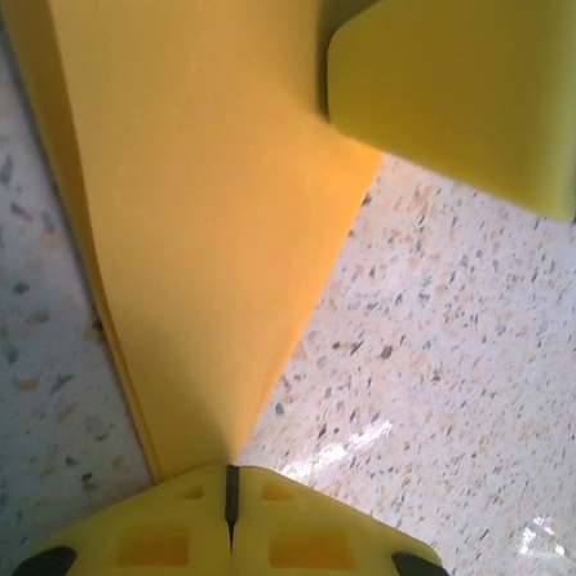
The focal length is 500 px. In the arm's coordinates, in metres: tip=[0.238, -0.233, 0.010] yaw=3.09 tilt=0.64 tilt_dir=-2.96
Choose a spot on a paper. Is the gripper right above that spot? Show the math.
Paper: pixel (200, 233)
Spot straight below the gripper: (224, 486)
Gap right in the image ≈ -0.006 m
Gap up in the image ≈ 0.049 m
Image right, in the arm's axes = (cos(yaw), sin(yaw)) = (cos(3.09), sin(3.09)) = (-0.999, 0.052)
Image up, in the arm's axes = (-sin(yaw), cos(yaw)) = (-0.052, -0.999)
Move = gap right · image right + gap up · image up = -0.006 · (-0.999, 0.052) + 0.049 · (-0.052, -0.999) = (0.003, -0.049) m
Goal = tip + move = (0.238, -0.233) + (0.003, -0.049) = (0.241, -0.282) m
Length of the move = √(0.003² + (-0.049)²) = 0.049 m
Lined up (within 0.02 m)? 0.049 ≥ 0.02, so no
